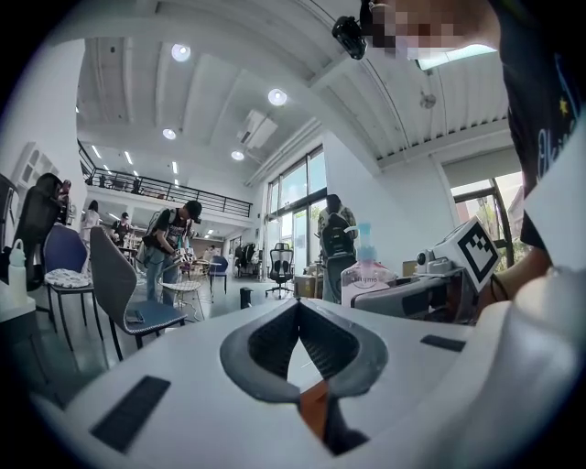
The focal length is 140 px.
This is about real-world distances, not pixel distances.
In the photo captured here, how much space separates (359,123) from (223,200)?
5.755 metres

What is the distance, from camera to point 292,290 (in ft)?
9.611

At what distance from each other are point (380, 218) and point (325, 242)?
4.848ft

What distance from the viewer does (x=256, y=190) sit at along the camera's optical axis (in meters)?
6.193

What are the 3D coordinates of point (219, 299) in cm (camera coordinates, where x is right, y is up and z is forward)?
(-130.2, -119.0, 206.8)

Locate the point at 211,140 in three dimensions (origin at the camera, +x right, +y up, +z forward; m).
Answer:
(-3.514, 3.810, 4.666)

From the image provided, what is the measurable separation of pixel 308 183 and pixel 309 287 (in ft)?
9.945

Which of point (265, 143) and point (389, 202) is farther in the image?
point (265, 143)

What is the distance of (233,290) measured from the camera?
2.873 metres

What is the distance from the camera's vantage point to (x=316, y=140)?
3831 mm

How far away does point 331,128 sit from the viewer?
1.417 m

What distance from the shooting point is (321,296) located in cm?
222.2

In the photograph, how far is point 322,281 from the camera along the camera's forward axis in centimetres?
231.4

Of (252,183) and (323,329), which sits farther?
(252,183)

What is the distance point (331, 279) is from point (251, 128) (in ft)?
15.706

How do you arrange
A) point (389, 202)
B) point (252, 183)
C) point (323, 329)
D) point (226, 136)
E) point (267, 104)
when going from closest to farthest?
point (323, 329), point (389, 202), point (267, 104), point (226, 136), point (252, 183)

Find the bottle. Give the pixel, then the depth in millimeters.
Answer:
(366, 267), 160 millimeters

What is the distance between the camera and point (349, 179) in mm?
2728
